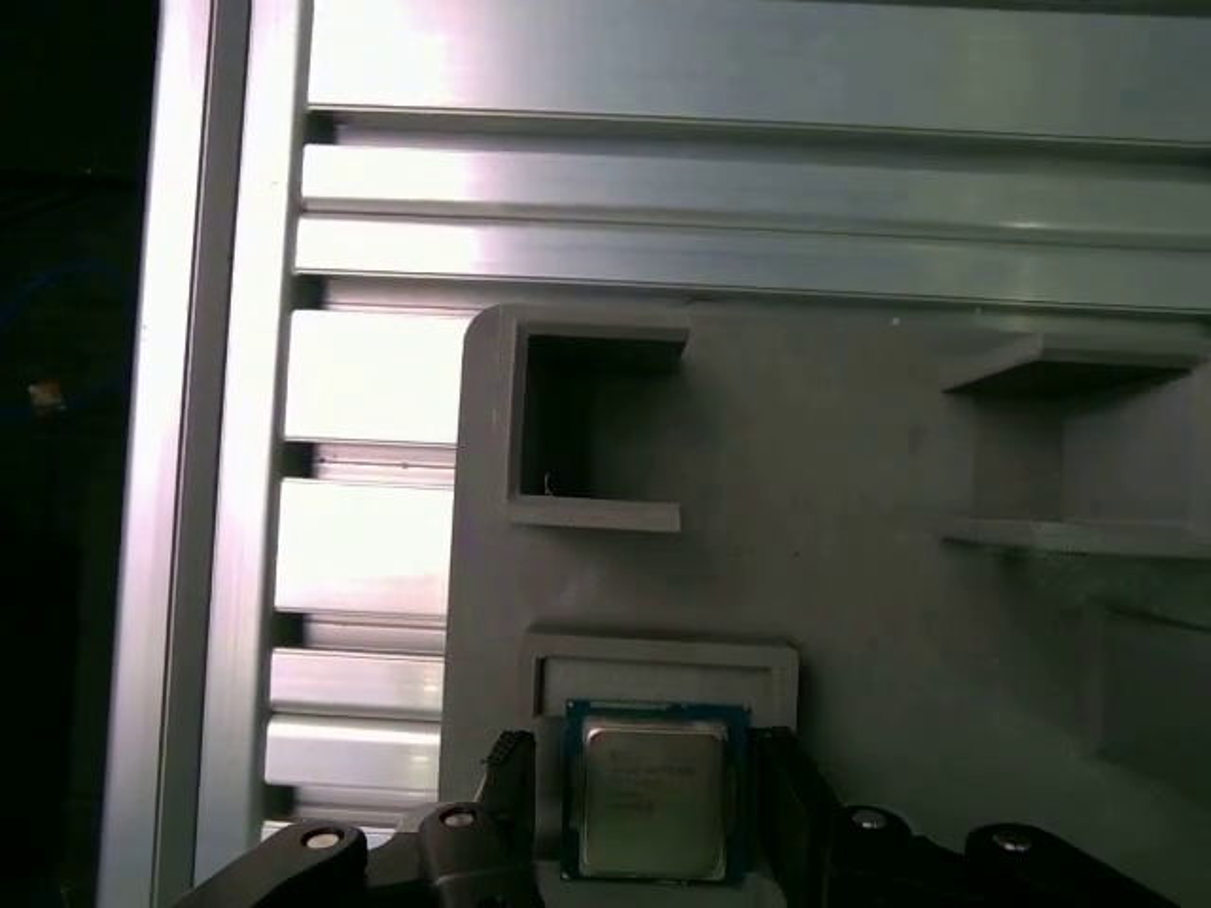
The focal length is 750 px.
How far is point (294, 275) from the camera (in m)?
0.179
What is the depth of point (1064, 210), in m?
0.175
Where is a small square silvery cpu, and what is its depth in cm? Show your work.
Position in the image: (653, 767)
Opposite edges: (566, 789), (738, 794)
Apparent size = sqrt((738 - 566)^2 + (794 - 789)^2) = 172 px
Actual size: about 3.5 cm
Depth = focal length * actual size / apparent size = 750 * 3.5 / 172 = 15.3 cm
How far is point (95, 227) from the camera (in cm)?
104.7
